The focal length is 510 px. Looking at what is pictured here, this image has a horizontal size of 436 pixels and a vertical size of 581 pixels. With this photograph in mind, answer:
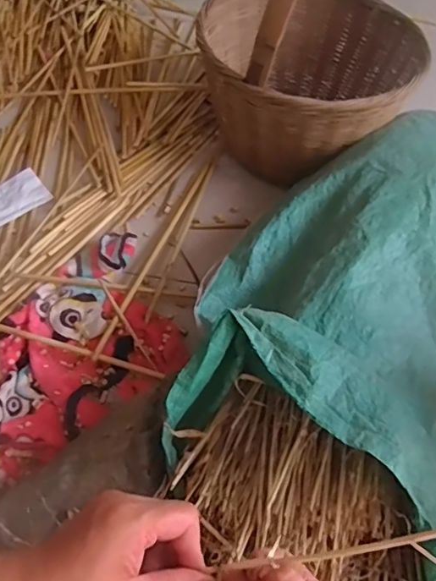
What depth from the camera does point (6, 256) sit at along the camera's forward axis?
90.7 cm

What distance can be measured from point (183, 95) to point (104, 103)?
18.3 cm

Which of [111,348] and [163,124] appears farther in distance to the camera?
[163,124]

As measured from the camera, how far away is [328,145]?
918mm

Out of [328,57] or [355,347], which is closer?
[355,347]

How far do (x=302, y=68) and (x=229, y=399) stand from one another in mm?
882

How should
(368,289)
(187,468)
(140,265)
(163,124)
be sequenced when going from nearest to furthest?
1. (187,468)
2. (368,289)
3. (140,265)
4. (163,124)

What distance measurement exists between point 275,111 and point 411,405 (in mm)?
534

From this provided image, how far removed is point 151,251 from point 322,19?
25.44 inches

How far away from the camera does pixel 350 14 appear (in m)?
1.061

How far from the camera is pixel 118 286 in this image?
897 mm

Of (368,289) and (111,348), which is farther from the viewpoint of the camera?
(111,348)

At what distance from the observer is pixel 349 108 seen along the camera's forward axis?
844mm

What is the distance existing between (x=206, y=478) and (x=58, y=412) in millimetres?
267

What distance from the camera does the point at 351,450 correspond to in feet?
1.818

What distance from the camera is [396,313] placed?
2.199 feet

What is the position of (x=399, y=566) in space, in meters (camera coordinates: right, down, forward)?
(0.203, 0.310, 0.567)

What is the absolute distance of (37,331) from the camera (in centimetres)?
81.8

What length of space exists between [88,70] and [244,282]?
70.6 cm

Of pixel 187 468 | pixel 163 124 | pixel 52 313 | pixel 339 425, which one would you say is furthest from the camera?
pixel 163 124

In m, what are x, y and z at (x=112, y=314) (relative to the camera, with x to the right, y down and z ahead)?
(-0.176, 0.040, 0.843)

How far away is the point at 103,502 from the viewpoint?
0.975 ft

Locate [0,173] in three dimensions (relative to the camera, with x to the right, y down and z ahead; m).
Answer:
(-0.435, -0.234, 1.013)
